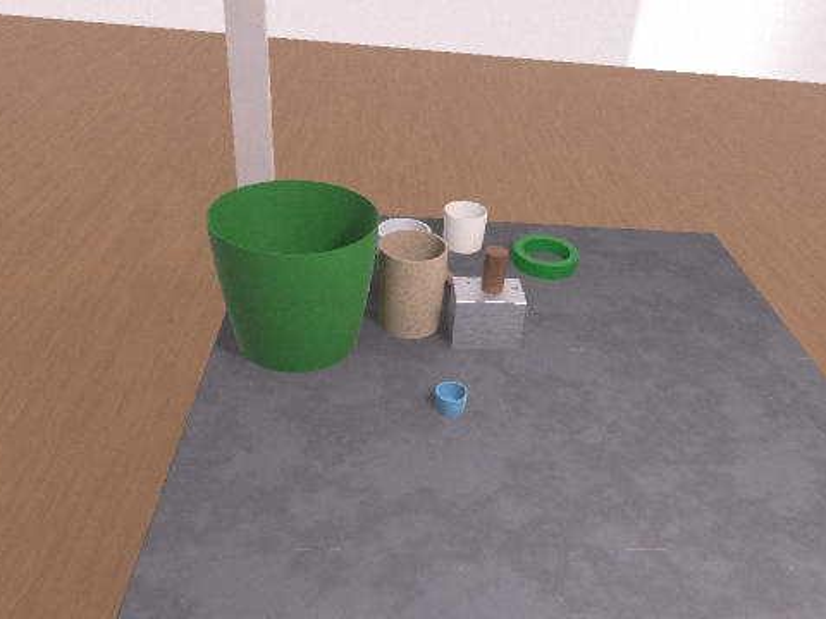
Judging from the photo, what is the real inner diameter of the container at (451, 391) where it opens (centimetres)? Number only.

3

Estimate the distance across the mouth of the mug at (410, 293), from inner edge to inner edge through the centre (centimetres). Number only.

8

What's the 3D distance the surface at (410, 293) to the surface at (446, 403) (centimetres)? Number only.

16

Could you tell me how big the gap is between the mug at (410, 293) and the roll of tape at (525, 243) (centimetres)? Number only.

19

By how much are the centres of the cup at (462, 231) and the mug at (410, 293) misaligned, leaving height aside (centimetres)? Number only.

25

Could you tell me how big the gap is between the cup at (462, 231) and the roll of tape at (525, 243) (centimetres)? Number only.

5

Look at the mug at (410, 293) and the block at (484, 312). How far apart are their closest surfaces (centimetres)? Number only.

1

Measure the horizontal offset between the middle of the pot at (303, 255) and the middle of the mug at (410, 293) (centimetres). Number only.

15

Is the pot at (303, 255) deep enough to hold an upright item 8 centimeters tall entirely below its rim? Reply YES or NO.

YES

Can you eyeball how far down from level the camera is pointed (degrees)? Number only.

33

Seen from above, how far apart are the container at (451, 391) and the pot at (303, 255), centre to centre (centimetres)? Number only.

23

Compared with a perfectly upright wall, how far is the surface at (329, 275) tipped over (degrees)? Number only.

5

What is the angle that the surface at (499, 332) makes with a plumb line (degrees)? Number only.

0

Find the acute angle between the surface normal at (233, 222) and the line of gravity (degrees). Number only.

85

